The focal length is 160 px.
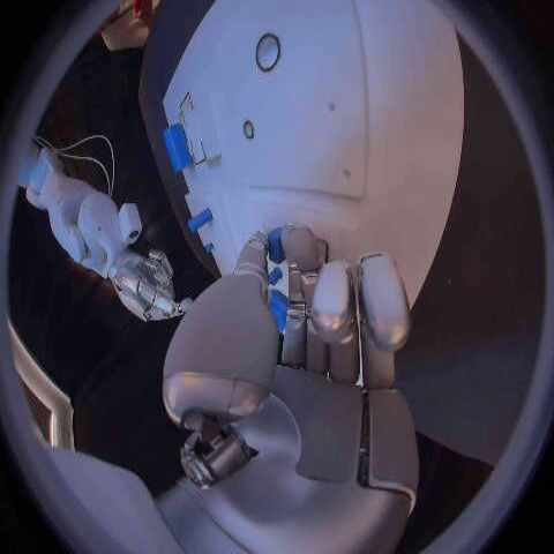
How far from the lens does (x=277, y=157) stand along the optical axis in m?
0.105

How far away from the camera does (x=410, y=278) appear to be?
84mm

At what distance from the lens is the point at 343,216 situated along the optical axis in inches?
3.90

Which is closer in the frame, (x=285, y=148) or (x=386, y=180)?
(x=386, y=180)

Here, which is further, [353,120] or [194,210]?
[194,210]

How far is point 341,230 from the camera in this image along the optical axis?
10.5 centimetres

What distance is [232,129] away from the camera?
120 mm

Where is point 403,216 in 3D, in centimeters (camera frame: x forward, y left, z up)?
(7.3, -7.1, 2.9)

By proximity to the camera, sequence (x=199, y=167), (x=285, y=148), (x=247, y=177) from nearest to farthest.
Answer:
1. (x=285, y=148)
2. (x=247, y=177)
3. (x=199, y=167)

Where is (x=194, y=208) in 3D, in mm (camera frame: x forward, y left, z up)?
(264, 162, 107)

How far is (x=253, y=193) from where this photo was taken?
0.147 m

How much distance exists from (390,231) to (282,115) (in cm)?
9.3

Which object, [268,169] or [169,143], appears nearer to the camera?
[268,169]

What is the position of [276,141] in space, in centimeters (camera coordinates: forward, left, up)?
(9.8, 0.3, 7.9)

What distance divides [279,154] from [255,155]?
0.091ft

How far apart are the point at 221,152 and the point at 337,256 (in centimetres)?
15.1

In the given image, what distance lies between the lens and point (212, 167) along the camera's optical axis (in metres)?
0.174

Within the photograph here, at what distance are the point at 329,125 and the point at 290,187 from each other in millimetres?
47

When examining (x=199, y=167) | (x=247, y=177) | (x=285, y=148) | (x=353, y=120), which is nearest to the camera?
(x=353, y=120)

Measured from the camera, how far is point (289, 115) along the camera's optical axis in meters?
0.082

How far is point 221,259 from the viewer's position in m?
0.288

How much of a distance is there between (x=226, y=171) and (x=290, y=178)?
0.300 feet

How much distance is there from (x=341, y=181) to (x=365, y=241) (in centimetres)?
3.6
